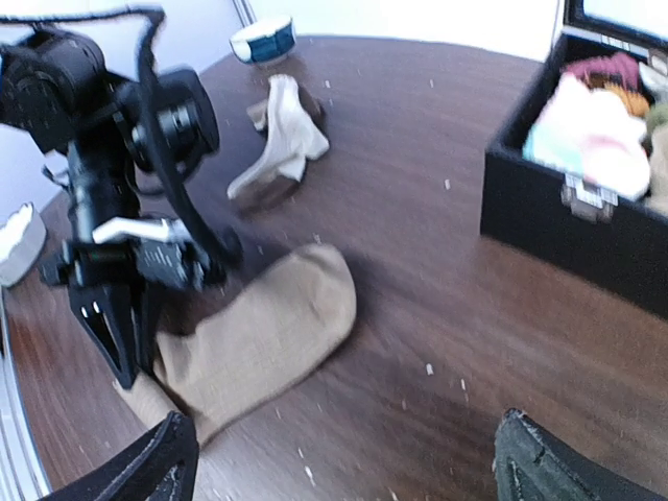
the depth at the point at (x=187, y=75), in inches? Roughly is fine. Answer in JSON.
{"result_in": 8}

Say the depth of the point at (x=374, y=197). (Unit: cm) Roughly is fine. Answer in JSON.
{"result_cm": 29}

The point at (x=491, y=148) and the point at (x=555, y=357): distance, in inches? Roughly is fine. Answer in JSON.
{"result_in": 5}

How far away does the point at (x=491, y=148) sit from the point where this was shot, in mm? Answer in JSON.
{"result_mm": 184}

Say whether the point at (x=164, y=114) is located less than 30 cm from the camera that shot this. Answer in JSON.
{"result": true}

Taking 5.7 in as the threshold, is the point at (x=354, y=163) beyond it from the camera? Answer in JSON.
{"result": true}

